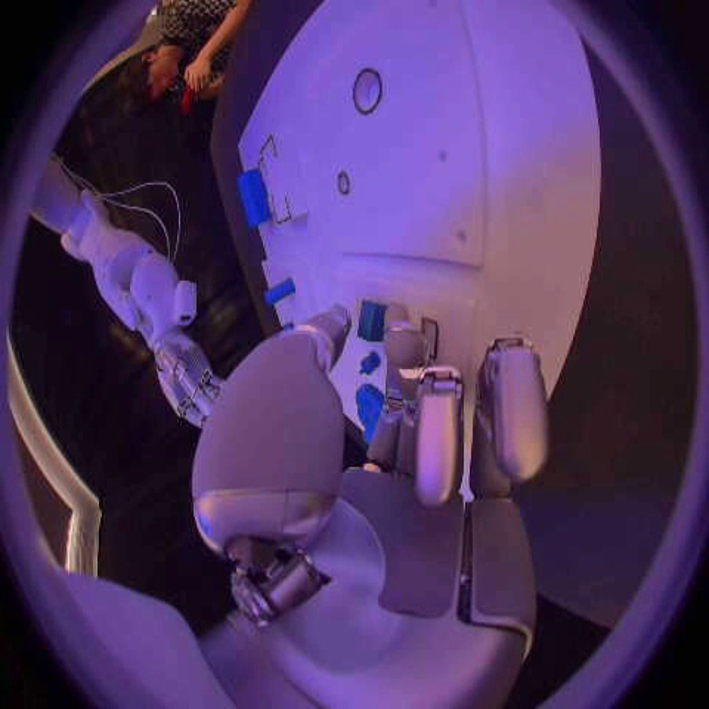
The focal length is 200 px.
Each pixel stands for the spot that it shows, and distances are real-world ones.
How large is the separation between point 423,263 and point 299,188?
0.428ft

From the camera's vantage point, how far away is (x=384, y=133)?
8.2cm

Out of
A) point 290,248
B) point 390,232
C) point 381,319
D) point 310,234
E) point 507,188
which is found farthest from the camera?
point 290,248

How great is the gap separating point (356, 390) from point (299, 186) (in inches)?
7.62

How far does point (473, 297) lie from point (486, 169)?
5.2 cm

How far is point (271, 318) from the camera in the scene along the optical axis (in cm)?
44.9

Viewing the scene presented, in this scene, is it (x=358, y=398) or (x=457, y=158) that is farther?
(x=358, y=398)

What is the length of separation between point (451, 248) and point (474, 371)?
0.196 ft

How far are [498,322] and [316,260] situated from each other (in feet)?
0.54

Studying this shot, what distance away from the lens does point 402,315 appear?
12.8 cm

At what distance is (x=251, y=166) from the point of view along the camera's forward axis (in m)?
0.22

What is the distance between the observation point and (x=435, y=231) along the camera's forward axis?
0.294ft

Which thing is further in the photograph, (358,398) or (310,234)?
(358,398)

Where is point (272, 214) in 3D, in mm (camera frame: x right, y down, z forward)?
(-109, -144, 224)

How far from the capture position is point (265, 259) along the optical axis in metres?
0.30

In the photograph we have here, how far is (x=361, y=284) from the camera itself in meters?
0.15

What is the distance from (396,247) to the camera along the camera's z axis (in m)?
0.11

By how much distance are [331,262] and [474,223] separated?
127mm

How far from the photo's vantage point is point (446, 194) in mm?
77

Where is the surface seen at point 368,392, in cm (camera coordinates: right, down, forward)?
(1.3, 3.3, 21.7)

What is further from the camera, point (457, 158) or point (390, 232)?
point (390, 232)

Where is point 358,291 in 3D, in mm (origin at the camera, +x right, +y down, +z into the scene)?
(1, -41, 161)

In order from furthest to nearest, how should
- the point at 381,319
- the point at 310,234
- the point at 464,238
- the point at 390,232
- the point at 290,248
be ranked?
the point at 290,248 → the point at 310,234 → the point at 381,319 → the point at 390,232 → the point at 464,238
